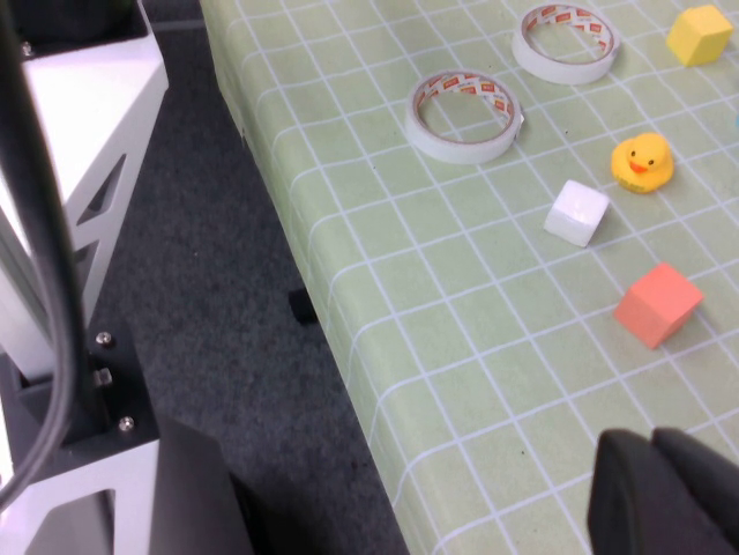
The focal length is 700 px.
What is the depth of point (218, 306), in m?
1.265
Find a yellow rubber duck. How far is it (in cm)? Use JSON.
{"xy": [643, 161], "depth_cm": 52.9}
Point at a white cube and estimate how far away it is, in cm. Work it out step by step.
Position in the image: (577, 212)
Endpoints: (563, 239), (589, 187)
Size in the image = sqrt((589 - 563)^2 + (239 - 187)^2) = 58 px
Physical size ≈ 4.2 cm
Depth = focal length * physical size / size in the image = 700 * 4.2 / 58 = 50.7 cm
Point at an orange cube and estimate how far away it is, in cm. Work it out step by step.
Position in the image: (658, 302)
Endpoints: (632, 334), (682, 275)
Size in the image = sqrt((682 - 632)^2 + (334 - 275)^2) = 77 px
Physical size ≈ 5.1 cm
Depth = focal length * physical size / size in the image = 700 * 5.1 / 77 = 46.4 cm
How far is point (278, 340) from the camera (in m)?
1.233
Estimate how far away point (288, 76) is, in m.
0.611
